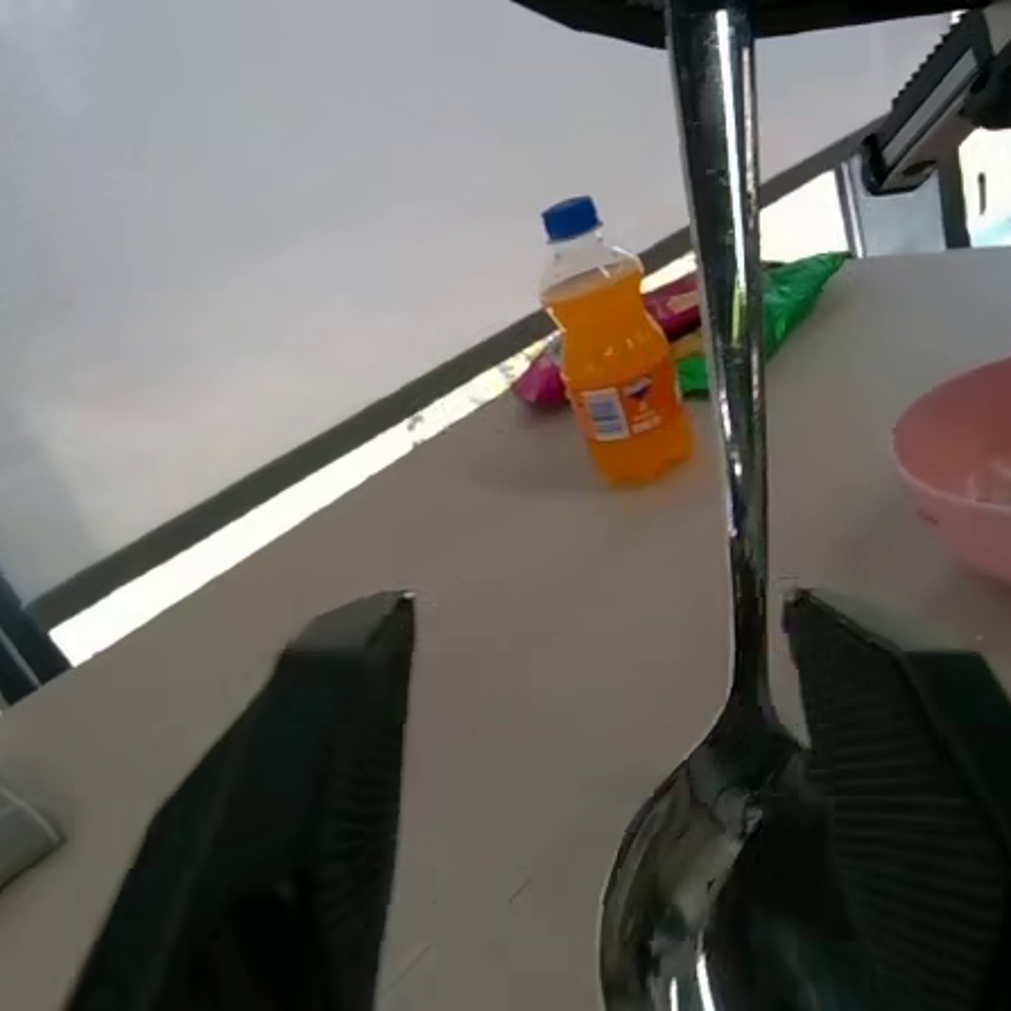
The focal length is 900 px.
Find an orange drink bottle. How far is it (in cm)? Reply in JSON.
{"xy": [611, 349], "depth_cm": 47.3}
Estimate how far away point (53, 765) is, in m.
0.46
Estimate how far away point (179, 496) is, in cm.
73.3
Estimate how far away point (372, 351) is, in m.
0.81
